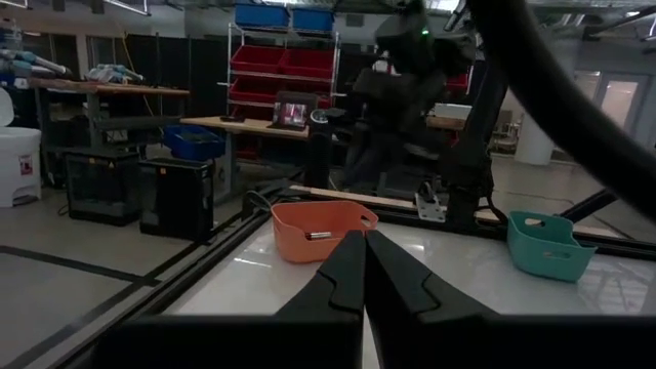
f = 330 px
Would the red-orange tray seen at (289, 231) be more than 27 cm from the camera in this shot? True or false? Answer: true
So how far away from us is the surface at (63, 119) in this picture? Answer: 312 cm
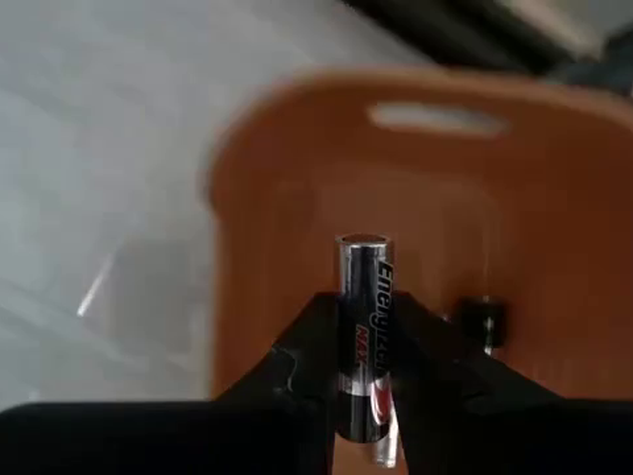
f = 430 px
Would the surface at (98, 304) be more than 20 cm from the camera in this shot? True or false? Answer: false
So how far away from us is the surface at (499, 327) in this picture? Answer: 14 cm
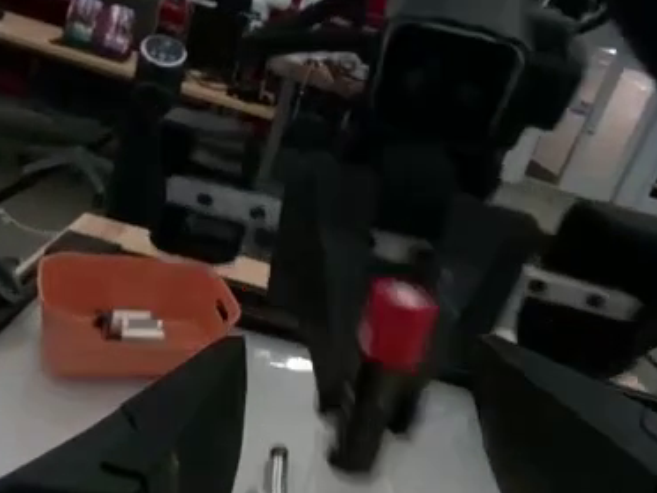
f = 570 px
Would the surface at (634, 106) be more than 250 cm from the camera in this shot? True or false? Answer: true
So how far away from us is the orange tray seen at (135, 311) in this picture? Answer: 51 cm
